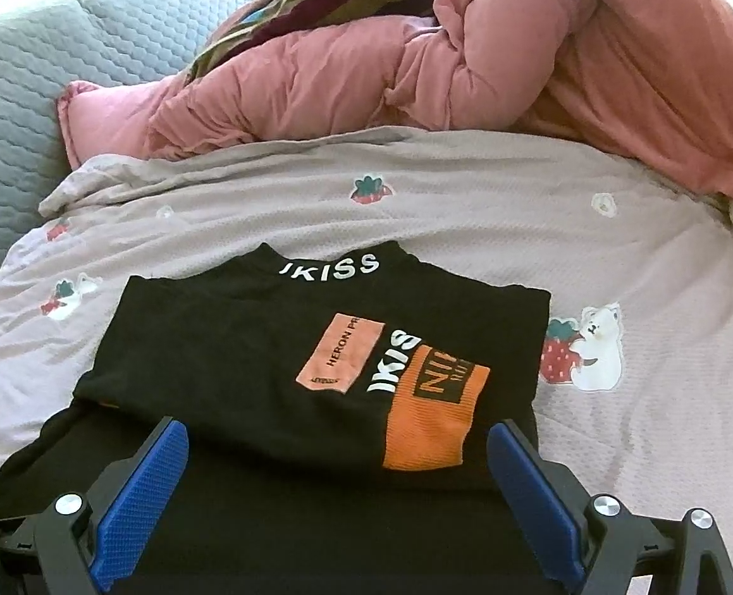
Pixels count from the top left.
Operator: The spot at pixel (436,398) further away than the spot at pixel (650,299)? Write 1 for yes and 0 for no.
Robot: 0
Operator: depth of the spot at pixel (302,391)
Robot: 247 mm.
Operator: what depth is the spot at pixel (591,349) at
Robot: 259 mm.
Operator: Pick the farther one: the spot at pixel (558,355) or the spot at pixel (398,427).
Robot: The spot at pixel (558,355).
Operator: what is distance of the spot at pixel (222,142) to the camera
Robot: 546 mm.
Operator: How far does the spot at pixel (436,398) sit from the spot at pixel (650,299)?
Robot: 224 mm.
